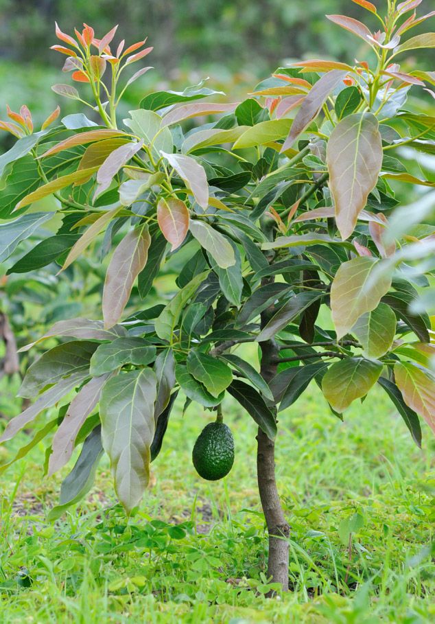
Distance, the green avocado located at 214,452 to the thin tree trunk located at 270,482?
About 0.15 meters.
What is the true 3D distance from the reddish young leaf located at 124,273 to the leaf located at 128,431?
About 0.24 meters.
For the log: distance between the spot at 108,373 and the spot at 416,317?
About 0.50 meters.
please estimate depth for the spot at 161,392
About 1.69 meters.
How far would I have to move to get from the spot at 161,392 to the spot at 391,110 in a straight line?
About 0.58 meters.
Is the reddish young leaf located at 124,273 nearer to the point the photo was taken from than the thin tree trunk located at 270,482?
Yes.
Distance of the leaf located at 128,431 from the lens?
About 1.61 meters.
